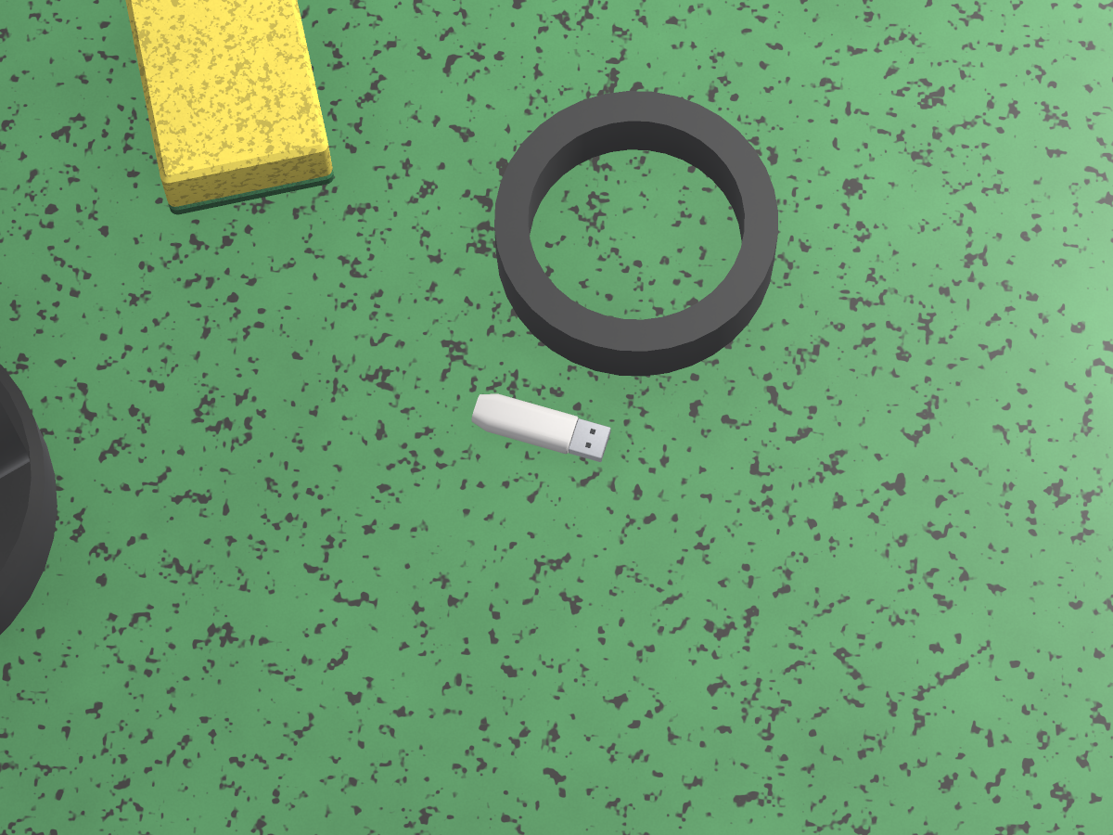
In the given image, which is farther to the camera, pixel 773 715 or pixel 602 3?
pixel 602 3

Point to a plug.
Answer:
(541,426)

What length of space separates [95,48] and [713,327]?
0.255m

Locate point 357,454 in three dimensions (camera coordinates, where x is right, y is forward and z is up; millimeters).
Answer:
(-69, 1124, -13)

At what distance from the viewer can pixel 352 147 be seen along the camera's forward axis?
116.5 centimetres

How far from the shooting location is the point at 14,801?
3.551ft

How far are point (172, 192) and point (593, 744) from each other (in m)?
0.246

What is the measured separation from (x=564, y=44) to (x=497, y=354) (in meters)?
0.124

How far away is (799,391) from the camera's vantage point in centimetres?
113.1

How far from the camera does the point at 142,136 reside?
1168 millimetres

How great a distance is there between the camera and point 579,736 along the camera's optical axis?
3.571 feet

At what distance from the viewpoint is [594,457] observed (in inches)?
44.01

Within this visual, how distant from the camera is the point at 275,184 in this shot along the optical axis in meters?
1.150

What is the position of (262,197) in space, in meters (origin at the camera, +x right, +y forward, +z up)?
(-0.105, 1.157, 0.079)

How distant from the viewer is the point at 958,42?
117.8 cm

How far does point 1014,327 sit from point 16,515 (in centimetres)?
35.4
